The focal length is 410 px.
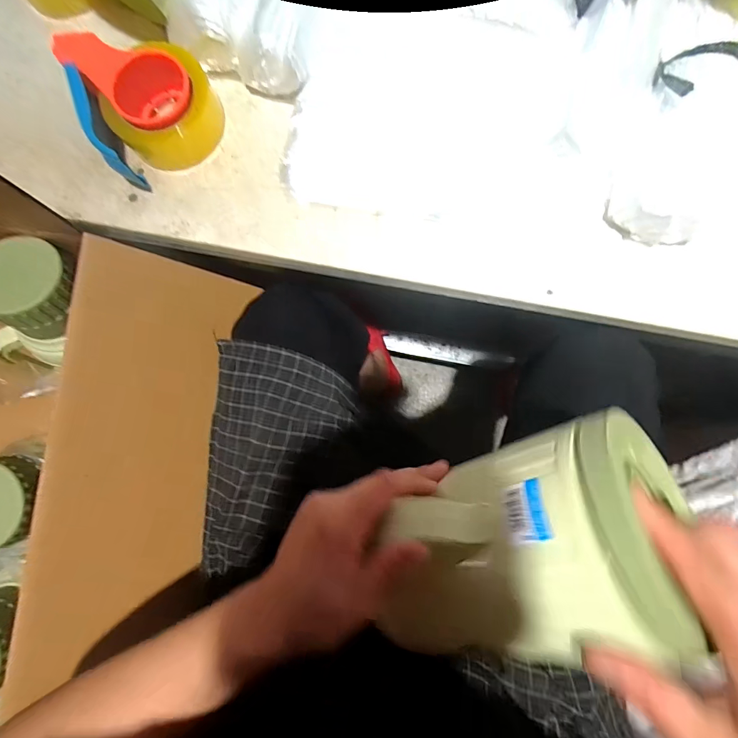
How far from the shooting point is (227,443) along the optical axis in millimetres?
403

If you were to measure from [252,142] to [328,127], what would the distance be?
0.088m

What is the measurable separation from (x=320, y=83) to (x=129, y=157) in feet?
0.732

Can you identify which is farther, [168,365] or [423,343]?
[423,343]

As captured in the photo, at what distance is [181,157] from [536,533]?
0.484 m

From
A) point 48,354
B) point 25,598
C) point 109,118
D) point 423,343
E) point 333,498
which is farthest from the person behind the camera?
point 423,343

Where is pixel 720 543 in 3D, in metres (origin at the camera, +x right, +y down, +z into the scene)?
(0.169, 0.084, 0.196)

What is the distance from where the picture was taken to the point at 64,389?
0.372 metres

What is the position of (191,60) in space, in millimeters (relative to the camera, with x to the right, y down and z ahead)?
(-176, -306, 407)

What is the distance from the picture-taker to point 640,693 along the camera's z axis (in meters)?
0.195

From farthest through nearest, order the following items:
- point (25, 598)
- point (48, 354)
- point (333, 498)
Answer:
point (48, 354) → point (25, 598) → point (333, 498)

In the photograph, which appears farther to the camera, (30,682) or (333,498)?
(30,682)

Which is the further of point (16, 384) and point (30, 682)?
point (16, 384)

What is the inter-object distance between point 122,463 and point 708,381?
1066 millimetres

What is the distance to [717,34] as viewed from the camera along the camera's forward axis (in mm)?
381

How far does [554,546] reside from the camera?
0.717 feet

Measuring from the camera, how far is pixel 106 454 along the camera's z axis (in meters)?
0.402

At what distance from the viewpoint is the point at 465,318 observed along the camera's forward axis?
88.3cm

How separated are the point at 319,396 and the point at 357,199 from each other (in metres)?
0.217

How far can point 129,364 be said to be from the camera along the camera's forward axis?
0.423 meters

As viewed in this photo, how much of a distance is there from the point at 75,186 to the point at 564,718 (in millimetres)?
702

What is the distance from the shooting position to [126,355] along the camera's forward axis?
42.0cm

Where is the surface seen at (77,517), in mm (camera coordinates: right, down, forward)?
(-275, 140, 386)
